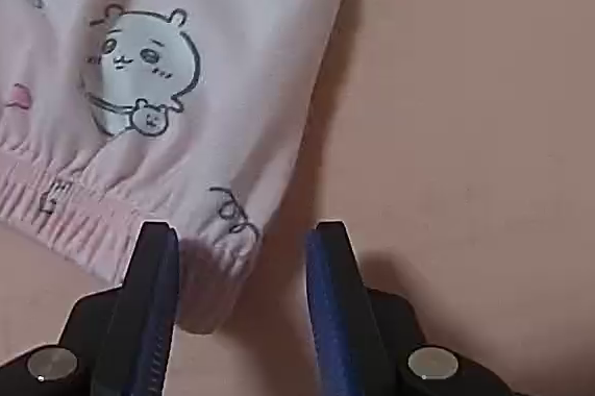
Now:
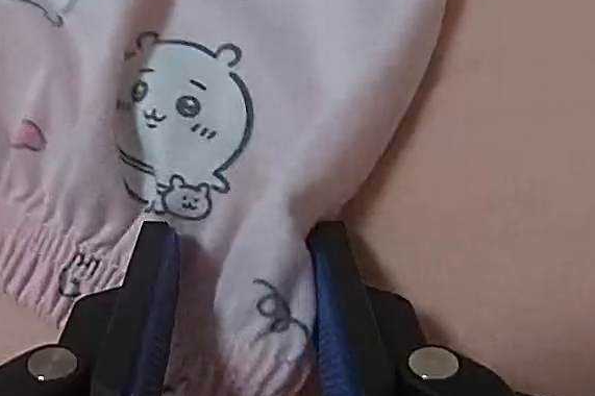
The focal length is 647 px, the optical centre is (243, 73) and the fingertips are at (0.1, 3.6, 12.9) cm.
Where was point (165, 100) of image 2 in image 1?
[130, 50]
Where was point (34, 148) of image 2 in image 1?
[24, 106]
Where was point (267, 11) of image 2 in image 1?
out of view
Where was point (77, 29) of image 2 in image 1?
[55, 9]
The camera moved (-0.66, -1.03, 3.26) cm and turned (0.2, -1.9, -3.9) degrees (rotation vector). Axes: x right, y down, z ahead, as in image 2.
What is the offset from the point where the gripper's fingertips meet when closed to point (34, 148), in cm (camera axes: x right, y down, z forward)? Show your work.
Match in image 1: (24, 106)
Lens distortion: small
With the camera's turn undone = (24, 106) rotated by (-0.2, 1.9, 3.9) degrees = (46, 94)
Disparity in y = 94 - 148 = -54 px
Pixels from centre = 94 - 73 = 21 px
Depth = (focal length * move down - pixels from centre * move ahead) / disparity = (647 * (-1.03) - 21 * 3.26) / (-54) = (-666.41 - 68.46) / (-54) = -734.87 / (-54) = 13.6 cm
Right of the camera ~ -4.6 cm
Down from the camera ~ 1.6 cm
Offset = (right, down, depth) - fingertips = (-4.6, 1.6, 13.6) - (0.1, 3.6, 12.9) = (-4.7, -2.0, 0.7) cm
Is that point where the fingertips would close? maybe
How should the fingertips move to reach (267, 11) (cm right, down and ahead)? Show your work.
Match in image 1: out of view, so can't triangulate
Depth by eye ~ 13.7 cm
Right of the camera = (x - centre x) * depth / focal length = (267 - 243) * 13.7 / 647 = 0.5 cm
Down from the camera = (y - centre y) * depth / focal length = (11 - 73) * 13.7 / 647 = -1.3 cm
Offset = (right, down, depth) - fingertips = (0.5, -1.3, 13.7) - (0.1, 3.6, 12.9) = (0.4, -4.9, 0.8) cm
Is that point where the fingertips would close? no
